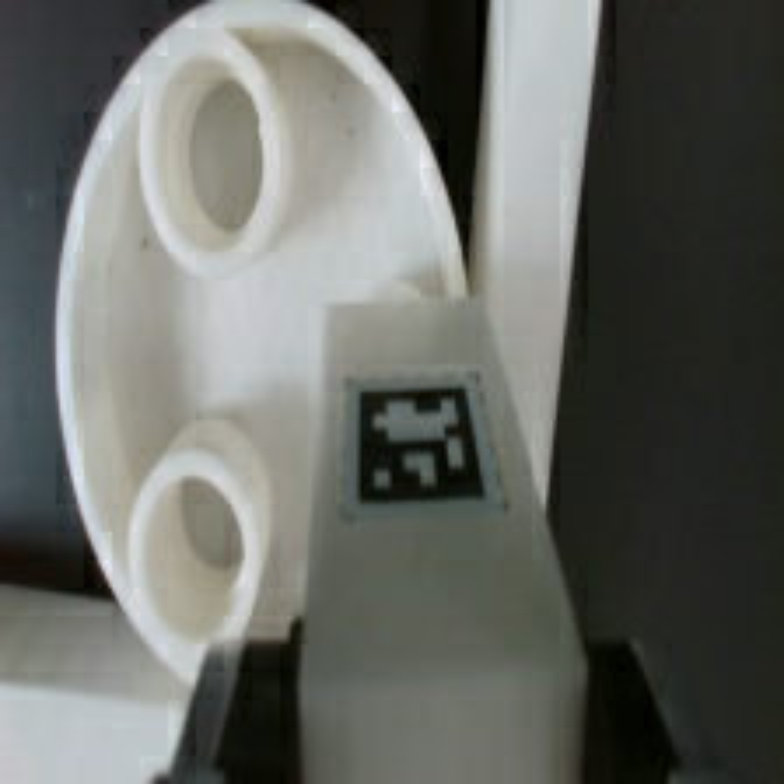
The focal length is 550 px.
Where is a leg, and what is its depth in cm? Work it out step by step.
Position in the image: (428, 526)
Opposite edges: (313, 540), (551, 540)
Apparent span = 551 - 313 = 238 px
True span ≈ 3.2 cm
Depth = focal length · true span / apparent span = 550 · 3.2 / 238 = 7.4 cm
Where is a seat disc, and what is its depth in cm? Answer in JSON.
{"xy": [246, 334], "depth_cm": 16.1}
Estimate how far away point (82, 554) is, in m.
0.17
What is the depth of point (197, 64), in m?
0.14
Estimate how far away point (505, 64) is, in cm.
13.2
